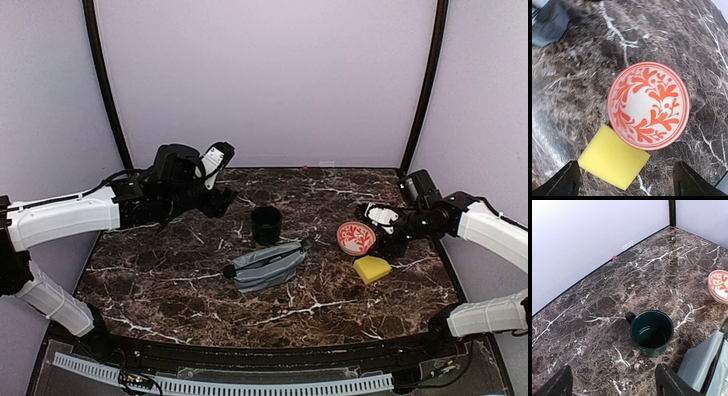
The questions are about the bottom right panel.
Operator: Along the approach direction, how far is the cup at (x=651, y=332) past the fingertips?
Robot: 20.8 cm.
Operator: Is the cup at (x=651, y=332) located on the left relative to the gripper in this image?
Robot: No.
